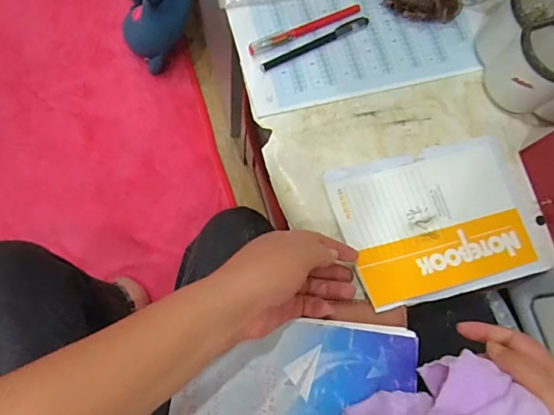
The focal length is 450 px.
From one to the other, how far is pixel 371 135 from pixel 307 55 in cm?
11.8

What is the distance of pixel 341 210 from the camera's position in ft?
1.517

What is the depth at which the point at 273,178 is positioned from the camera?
479mm

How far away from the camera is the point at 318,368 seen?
0.391 m

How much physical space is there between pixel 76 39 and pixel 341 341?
1072 mm

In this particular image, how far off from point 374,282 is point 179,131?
0.781 metres

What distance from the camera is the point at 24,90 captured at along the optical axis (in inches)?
42.51

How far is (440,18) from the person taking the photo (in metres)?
0.532

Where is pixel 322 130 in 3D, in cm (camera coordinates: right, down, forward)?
(5.0, -8.5, 49.2)

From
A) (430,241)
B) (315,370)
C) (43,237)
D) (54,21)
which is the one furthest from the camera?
(54,21)

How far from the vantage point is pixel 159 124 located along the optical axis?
42.91 inches

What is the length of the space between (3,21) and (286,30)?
98.2cm

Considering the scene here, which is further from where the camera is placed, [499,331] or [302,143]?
[302,143]

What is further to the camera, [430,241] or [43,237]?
[43,237]

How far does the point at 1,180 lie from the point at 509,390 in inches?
42.60

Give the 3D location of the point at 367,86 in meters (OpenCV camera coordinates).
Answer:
(0.104, -0.140, 0.512)

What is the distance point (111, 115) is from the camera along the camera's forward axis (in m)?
1.096

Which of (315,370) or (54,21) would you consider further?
(54,21)

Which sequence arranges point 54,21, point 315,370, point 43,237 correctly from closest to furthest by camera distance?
point 315,370 < point 43,237 < point 54,21

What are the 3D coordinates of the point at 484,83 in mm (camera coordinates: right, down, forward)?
(242, -146, 520)

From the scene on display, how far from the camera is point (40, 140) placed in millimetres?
1051

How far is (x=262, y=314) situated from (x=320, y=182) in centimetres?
19.1

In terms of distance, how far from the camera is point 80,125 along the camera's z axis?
42.57 inches
